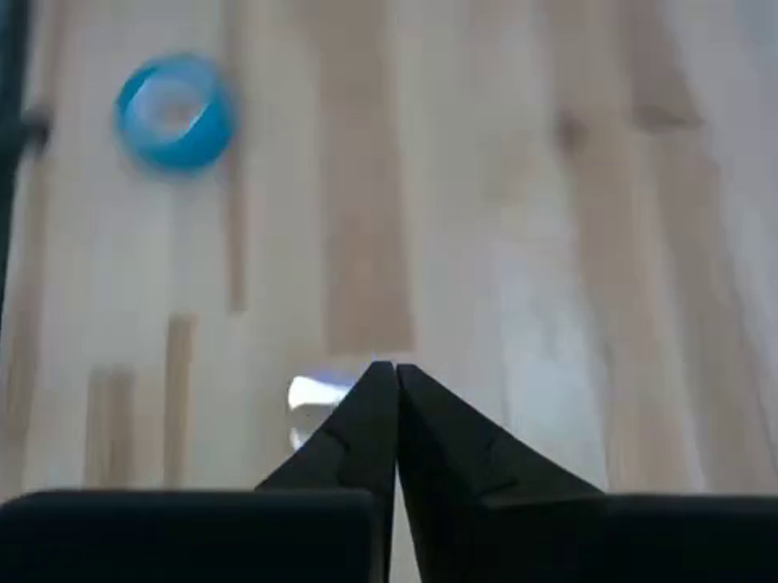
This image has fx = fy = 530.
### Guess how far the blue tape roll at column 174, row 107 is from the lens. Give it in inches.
11.6

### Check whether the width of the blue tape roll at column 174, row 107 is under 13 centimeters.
Yes.

